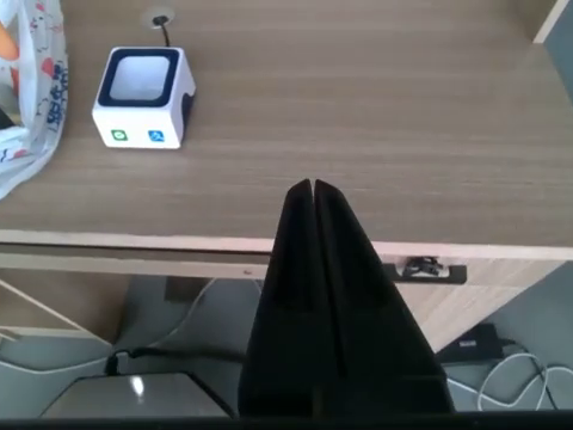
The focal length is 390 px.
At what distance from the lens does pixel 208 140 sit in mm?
457

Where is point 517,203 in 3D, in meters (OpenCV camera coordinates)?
(0.248, -0.012, 0.423)

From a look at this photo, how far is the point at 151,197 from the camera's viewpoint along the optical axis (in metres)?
0.415

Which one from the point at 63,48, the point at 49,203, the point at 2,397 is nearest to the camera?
the point at 49,203

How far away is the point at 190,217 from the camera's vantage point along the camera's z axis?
1.322ft

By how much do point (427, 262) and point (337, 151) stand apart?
0.175m

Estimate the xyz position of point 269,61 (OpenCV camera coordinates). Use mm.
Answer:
(-24, -211, 535)

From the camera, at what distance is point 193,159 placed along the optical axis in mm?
442

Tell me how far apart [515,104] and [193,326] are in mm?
847

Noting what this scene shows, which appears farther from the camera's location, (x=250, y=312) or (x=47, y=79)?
(x=250, y=312)

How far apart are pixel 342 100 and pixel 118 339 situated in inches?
33.11

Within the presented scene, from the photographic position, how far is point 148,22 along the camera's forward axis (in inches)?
23.14

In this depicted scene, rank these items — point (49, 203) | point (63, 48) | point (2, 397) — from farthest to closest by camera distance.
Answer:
point (2, 397)
point (63, 48)
point (49, 203)

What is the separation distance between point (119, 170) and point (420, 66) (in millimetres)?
413

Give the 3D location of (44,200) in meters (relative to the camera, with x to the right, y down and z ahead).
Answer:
(-0.264, -0.016, 0.419)

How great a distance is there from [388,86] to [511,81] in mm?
170

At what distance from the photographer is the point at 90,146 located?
45.6cm

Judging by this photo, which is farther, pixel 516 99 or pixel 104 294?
pixel 104 294

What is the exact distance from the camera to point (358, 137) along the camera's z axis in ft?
1.515

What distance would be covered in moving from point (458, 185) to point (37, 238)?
0.463 m

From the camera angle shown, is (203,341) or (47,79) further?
(203,341)

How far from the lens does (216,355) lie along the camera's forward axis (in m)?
0.964

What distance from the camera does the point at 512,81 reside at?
0.527 m
